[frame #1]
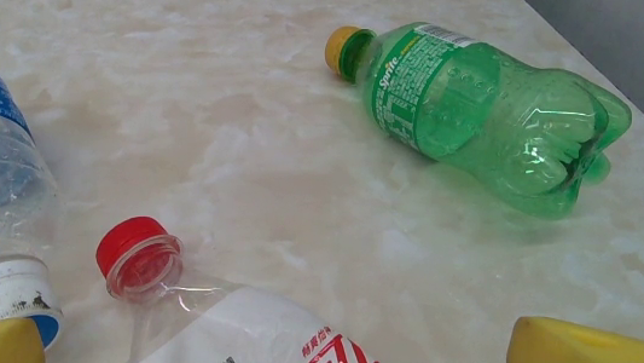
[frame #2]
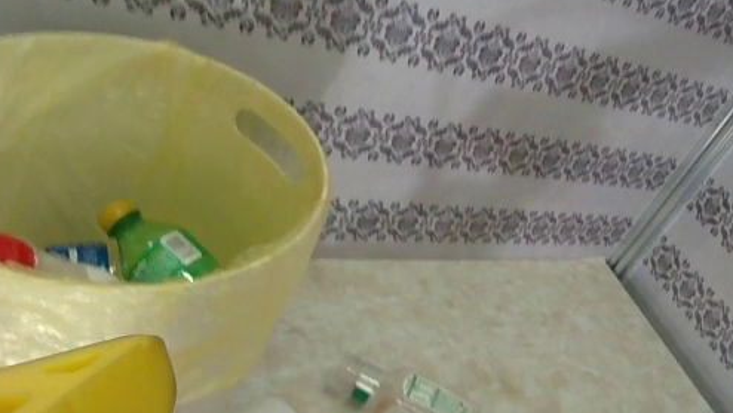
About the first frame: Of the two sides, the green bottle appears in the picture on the right.
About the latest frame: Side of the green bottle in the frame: left.
